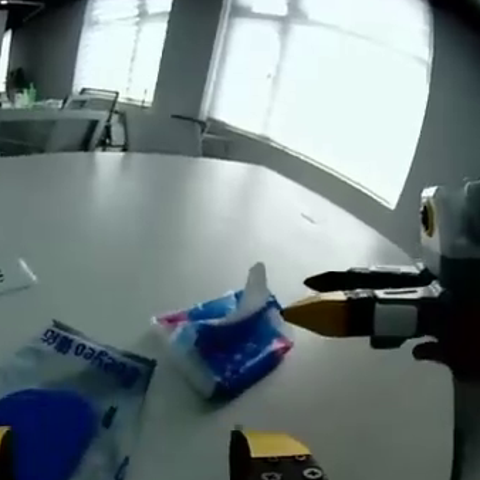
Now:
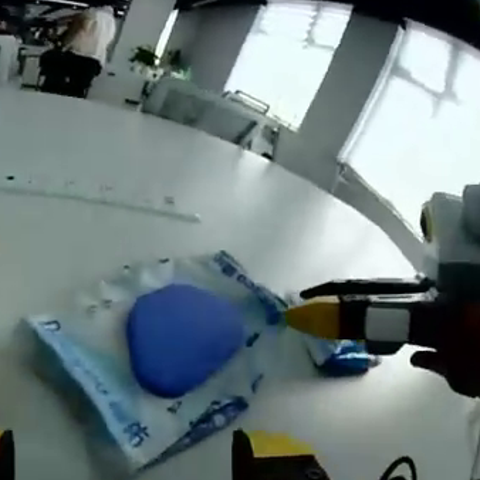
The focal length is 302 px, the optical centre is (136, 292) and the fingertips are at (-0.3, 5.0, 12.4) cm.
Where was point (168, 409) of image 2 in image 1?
out of view
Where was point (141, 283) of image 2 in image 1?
out of view
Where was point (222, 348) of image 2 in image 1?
[74, 445]
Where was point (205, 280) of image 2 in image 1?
[38, 374]
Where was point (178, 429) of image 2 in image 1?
out of view
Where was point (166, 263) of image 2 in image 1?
out of view
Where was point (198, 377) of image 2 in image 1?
out of view
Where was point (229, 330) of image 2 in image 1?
[78, 420]
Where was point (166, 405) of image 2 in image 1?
out of view
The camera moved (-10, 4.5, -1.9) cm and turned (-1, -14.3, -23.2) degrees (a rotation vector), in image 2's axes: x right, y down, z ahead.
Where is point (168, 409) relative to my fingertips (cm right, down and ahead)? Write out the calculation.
Match in image 1: out of view, so can't triangulate
Depth by eye ≈ 17.0 cm
Right of the camera ≈ 1.9 cm
Down from the camera ≈ 7.0 cm
From the fingertips = (right, down, depth) - fingertips = (1.9, 7.0, 17.0) - (-0.3, 5.0, 12.4) = (2.2, 2.0, 4.6) cm
Between the fingers? no
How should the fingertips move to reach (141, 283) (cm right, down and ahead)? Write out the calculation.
Match in image 1: out of view, so can't triangulate
Depth by eye ≈ 22.9 cm
Right of the camera = (x - centre x) · depth / focal length = (141 - 136) · 22.9 / 302 = 0.4 cm
Down from the camera = (y - centre y) · depth / focal length = (283 - 292) · 22.9 / 302 = -0.7 cm
From the fingertips = (right, down, depth) - fingertips = (0.4, -0.7, 22.9) - (-0.3, 5.0, 12.4) = (0.7, -5.7, 10.5) cm
Between the fingers? no
